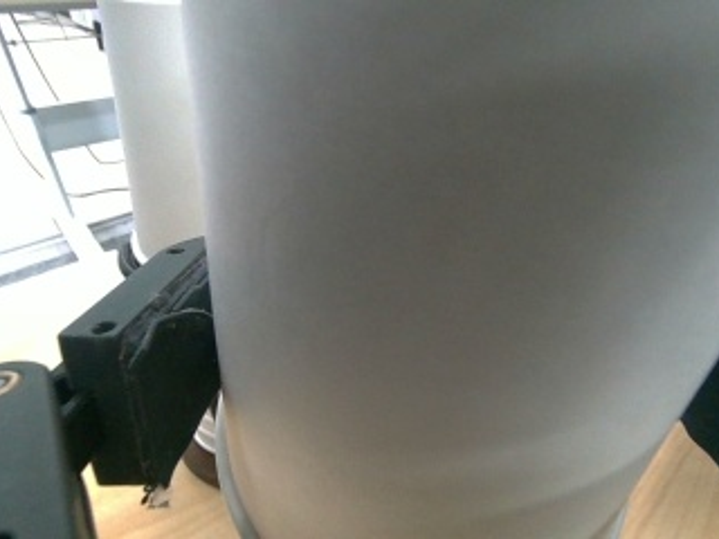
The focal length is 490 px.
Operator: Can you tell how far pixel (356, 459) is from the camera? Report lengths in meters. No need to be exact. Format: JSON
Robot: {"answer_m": 0.06}
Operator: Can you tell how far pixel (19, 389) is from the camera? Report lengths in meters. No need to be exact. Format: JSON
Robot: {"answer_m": 0.07}
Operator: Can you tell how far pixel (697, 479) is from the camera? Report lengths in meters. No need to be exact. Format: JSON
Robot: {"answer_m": 0.26}
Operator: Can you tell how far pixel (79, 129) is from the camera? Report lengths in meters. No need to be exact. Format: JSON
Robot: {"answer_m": 1.62}
